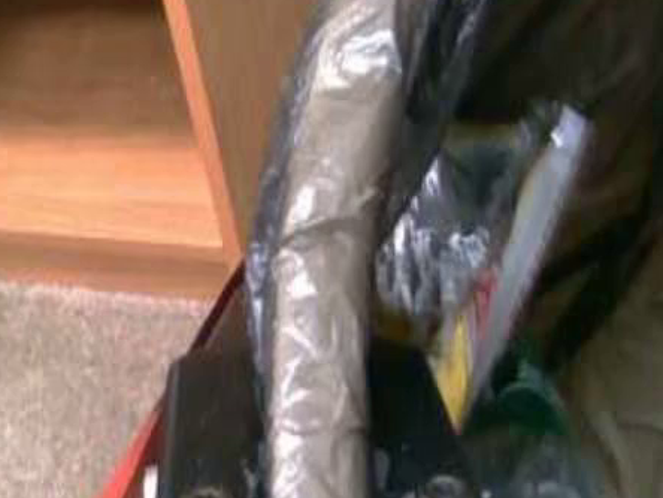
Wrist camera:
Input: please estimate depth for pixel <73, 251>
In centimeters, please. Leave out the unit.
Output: 51.9
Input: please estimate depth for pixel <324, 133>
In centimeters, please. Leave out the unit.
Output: 11.3
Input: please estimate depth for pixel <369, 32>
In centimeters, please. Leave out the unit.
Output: 11.5
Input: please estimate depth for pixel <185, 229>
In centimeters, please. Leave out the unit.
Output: 49.9
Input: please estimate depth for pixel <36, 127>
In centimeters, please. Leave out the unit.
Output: 55.3
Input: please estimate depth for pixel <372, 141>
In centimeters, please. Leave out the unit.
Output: 11.3
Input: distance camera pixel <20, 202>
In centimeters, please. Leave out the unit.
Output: 51.8
